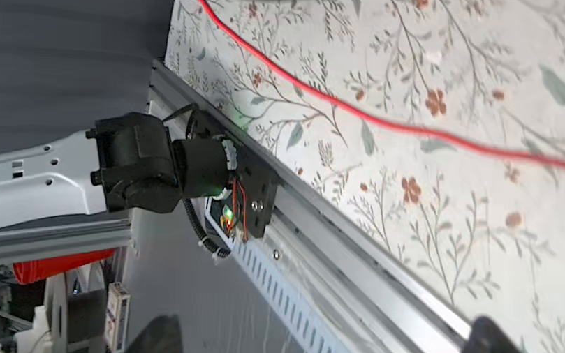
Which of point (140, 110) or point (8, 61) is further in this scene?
point (140, 110)

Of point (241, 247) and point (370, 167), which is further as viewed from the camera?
point (241, 247)

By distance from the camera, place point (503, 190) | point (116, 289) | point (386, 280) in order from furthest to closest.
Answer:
point (116, 289)
point (386, 280)
point (503, 190)

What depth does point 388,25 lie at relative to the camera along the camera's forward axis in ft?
1.154

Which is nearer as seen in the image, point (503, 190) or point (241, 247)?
point (503, 190)

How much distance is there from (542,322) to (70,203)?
0.396 m

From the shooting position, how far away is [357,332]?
1.321 feet

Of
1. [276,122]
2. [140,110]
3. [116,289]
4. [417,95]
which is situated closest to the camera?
[417,95]

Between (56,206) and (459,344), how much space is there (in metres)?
0.359

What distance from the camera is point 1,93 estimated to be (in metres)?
0.704

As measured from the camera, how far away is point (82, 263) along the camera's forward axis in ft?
3.117

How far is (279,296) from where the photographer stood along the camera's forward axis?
499 mm

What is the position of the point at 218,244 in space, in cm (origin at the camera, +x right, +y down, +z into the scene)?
(-7.4, 7.1, 60.6)

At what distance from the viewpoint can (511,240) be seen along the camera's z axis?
28.3 centimetres

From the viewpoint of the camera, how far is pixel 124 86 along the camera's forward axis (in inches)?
31.06

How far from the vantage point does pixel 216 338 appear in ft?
2.011

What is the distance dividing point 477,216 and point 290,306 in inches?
9.13

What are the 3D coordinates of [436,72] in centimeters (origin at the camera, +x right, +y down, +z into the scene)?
(10.9, -6.9, 31.8)

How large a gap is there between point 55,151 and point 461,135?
36.5 centimetres

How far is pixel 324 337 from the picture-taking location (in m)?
0.441

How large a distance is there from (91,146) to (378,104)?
0.276 meters

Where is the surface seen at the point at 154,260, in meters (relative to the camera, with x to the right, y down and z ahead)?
(-0.193, 0.112, 0.786)

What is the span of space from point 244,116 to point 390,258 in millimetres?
249
